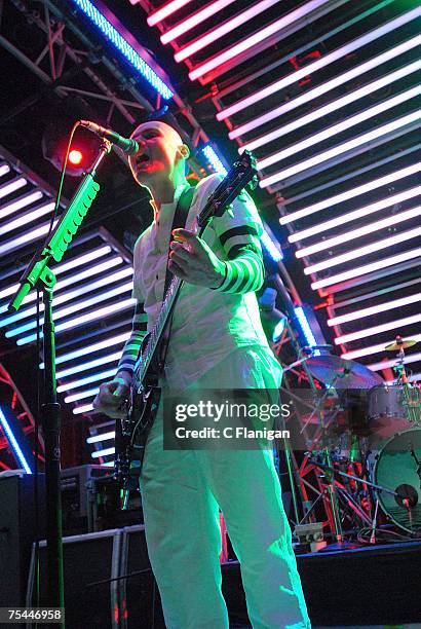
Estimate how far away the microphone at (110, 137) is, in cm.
229.4
